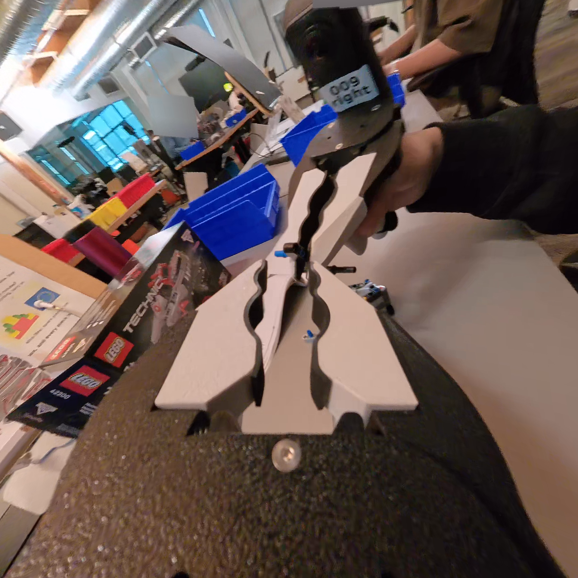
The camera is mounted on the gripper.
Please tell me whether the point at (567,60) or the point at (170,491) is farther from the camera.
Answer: the point at (567,60)
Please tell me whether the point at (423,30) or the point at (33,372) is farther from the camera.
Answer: the point at (423,30)
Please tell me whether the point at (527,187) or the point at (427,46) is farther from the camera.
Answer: the point at (427,46)
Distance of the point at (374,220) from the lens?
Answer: 21.2 centimetres
